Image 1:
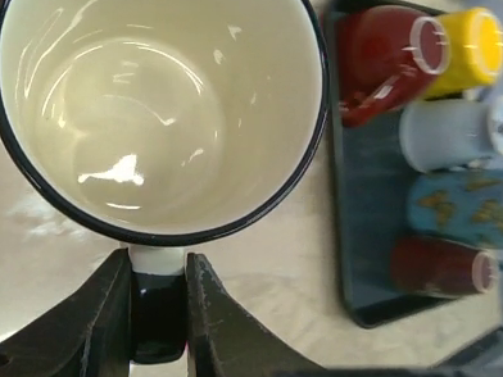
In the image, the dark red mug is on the right.
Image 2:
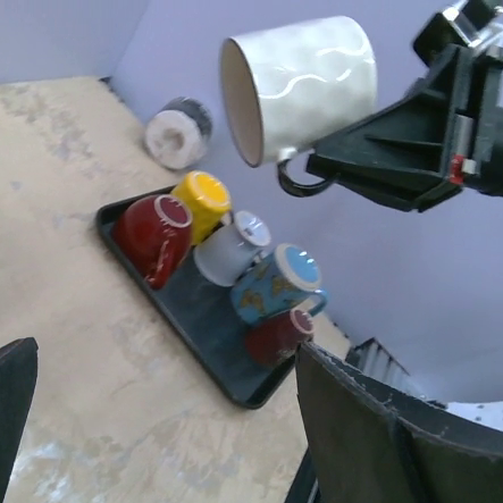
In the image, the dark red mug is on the left.
